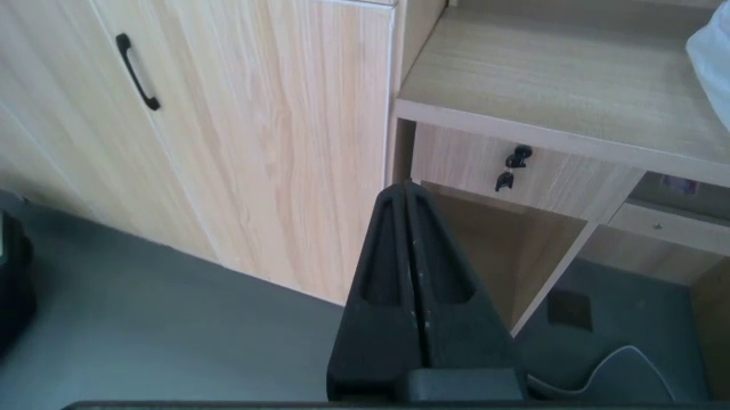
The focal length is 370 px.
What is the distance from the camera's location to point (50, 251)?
3.667 feet

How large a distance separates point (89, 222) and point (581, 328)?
153.2cm

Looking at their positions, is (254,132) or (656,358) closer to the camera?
(254,132)

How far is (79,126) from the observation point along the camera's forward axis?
75.8 centimetres

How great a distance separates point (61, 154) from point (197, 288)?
1.514 feet

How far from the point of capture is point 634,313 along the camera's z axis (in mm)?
1096

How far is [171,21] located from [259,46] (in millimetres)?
131

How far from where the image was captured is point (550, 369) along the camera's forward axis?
1.00m

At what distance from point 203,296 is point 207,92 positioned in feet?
2.11

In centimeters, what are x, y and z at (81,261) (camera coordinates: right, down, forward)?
(-83.0, 13.9, 109.6)

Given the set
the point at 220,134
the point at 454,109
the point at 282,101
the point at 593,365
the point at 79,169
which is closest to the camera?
the point at 454,109

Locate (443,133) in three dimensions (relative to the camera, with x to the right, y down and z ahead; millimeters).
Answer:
(113, -113, 525)

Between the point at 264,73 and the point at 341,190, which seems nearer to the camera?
the point at 264,73

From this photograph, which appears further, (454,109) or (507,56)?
(507,56)

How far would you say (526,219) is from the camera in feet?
3.56

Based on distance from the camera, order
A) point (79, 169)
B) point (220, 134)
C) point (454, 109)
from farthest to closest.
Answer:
1. point (79, 169)
2. point (220, 134)
3. point (454, 109)

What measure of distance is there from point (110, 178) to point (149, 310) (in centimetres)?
36.9

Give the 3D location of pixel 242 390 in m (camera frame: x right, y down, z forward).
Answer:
(-0.288, 0.420, 0.889)

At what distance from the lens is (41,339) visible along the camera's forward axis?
0.95m

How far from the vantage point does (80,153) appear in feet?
2.74

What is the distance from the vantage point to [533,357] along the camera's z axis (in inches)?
40.17

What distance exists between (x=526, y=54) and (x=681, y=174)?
0.27m

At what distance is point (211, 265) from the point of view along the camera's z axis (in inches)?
42.84
